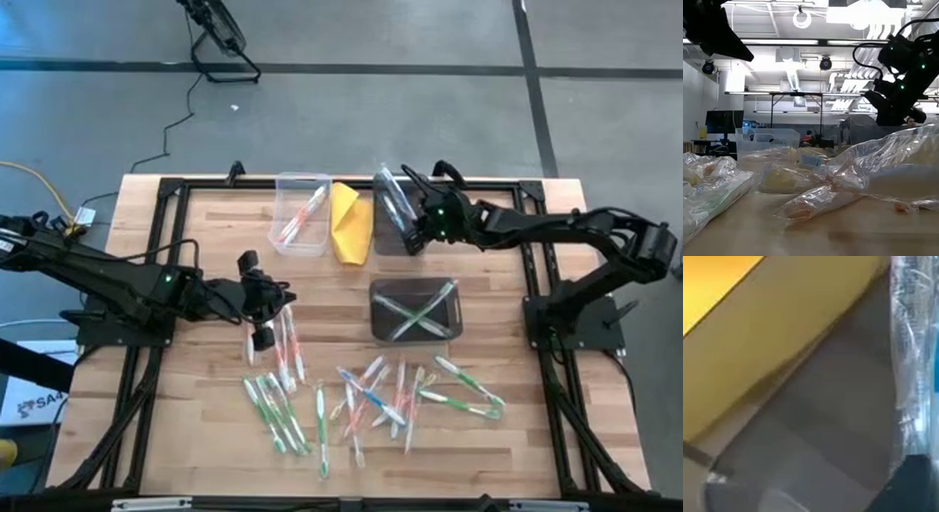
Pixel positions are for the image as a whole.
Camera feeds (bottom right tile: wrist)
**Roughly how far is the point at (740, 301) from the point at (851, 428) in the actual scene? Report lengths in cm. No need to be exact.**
6 centimetres

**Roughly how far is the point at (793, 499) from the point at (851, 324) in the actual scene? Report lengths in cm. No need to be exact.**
8 centimetres

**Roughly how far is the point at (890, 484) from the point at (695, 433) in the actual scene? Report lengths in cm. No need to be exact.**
13 centimetres

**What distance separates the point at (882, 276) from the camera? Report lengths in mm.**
220 millimetres

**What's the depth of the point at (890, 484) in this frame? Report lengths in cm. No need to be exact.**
9 centimetres

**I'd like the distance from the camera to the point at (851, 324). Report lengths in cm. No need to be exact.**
21 centimetres

